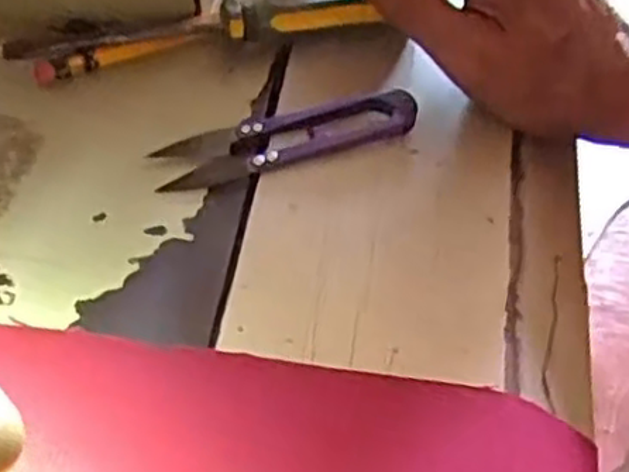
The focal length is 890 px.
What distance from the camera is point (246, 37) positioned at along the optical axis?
366mm

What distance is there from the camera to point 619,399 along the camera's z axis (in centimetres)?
113.6

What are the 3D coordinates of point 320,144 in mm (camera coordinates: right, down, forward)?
(2, -34, 334)

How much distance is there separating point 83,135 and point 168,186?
0.043 m

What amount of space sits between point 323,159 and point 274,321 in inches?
2.89

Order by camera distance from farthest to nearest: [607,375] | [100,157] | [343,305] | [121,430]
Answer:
[607,375], [100,157], [343,305], [121,430]

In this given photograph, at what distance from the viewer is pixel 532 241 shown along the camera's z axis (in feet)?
1.064

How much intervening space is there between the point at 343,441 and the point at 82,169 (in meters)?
0.142

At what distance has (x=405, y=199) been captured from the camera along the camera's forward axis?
0.325 m

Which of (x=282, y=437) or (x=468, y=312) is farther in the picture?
(x=468, y=312)

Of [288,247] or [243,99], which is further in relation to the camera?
[243,99]

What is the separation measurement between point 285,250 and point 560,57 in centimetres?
12.1

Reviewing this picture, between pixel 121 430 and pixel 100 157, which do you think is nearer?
pixel 121 430

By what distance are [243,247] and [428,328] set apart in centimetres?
6.8

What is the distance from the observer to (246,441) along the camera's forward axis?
262 millimetres

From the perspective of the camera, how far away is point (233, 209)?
0.319 m

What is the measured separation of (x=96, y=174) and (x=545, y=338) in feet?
0.555

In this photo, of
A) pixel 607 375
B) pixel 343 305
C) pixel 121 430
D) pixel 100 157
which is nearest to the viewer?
pixel 121 430

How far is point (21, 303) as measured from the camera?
0.288 meters

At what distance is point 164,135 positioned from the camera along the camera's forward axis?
0.340m

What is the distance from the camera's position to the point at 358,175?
331 millimetres

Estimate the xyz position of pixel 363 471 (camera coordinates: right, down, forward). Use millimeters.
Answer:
(14, 68, 260)

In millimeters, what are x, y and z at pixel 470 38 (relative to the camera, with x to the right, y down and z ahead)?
(57, -72, 331)
